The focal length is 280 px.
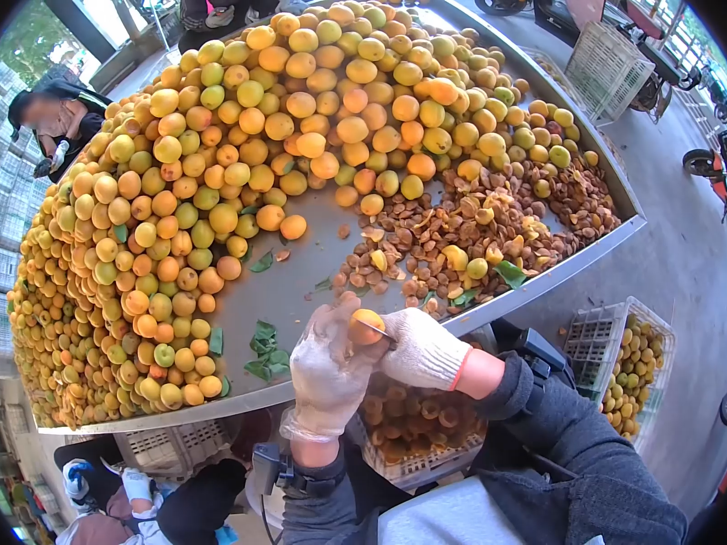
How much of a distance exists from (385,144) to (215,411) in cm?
50.8

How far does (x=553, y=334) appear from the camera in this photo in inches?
30.39

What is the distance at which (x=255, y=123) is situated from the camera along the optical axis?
0.364 m

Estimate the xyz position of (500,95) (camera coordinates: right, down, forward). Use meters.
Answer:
(0.278, -0.357, 0.431)

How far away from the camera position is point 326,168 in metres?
0.422

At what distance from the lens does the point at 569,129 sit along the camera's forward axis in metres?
0.438

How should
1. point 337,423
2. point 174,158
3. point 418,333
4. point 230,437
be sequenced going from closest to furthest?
1. point 337,423
2. point 418,333
3. point 174,158
4. point 230,437

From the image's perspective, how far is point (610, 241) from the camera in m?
0.365

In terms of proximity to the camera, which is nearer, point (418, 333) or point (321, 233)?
point (418, 333)

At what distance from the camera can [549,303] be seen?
2.541ft

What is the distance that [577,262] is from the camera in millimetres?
358

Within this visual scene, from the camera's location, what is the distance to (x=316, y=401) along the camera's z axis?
23.6 centimetres

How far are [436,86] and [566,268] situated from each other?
355mm

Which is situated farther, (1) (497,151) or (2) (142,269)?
(1) (497,151)

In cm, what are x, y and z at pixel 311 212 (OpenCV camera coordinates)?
(-8.9, -10.5, 47.4)

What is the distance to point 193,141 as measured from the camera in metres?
0.343

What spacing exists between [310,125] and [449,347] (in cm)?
37.4

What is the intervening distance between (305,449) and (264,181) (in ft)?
1.284

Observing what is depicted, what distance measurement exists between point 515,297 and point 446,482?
1.421 feet

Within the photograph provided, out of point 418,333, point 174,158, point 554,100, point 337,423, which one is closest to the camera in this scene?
point 337,423

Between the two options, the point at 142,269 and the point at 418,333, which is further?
the point at 142,269

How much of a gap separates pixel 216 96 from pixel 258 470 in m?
0.507

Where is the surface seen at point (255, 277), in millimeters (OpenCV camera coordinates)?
(-185, 9, 454)
